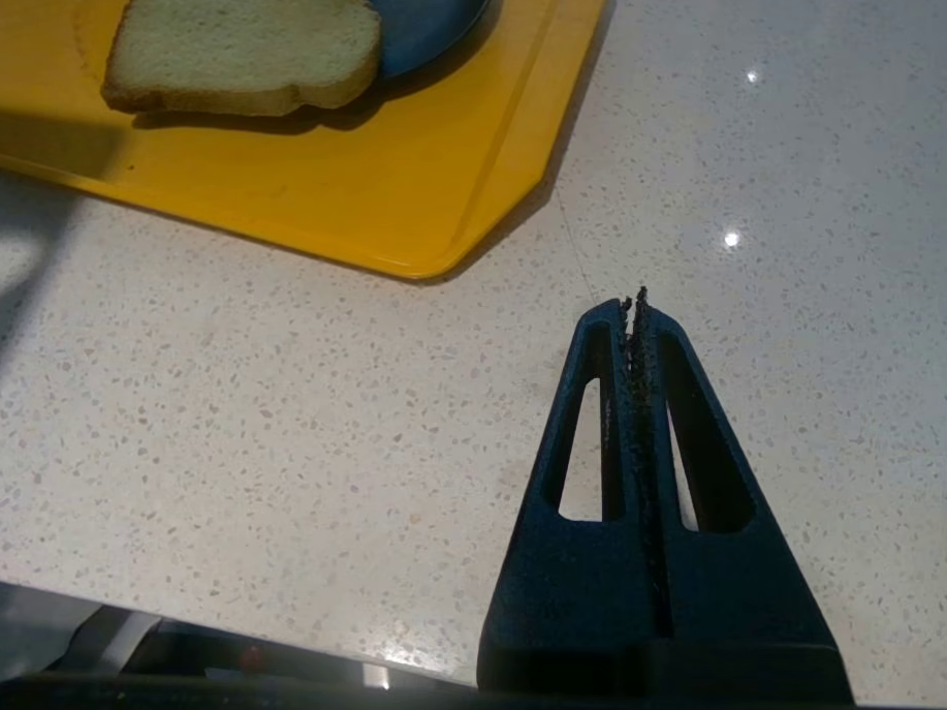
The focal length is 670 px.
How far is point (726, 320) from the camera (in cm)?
33.0
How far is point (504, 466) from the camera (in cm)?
29.7
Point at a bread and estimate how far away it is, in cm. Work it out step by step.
Location: (254, 50)
Endpoints: (112, 50), (379, 50)
Apparent size = 379 − 112 = 267 px
Actual size ≈ 13.1 cm
Depth = focal length × actual size ÷ apparent size = 670 × 13.1 ÷ 267 = 32.9 cm
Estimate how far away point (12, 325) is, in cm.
30.6
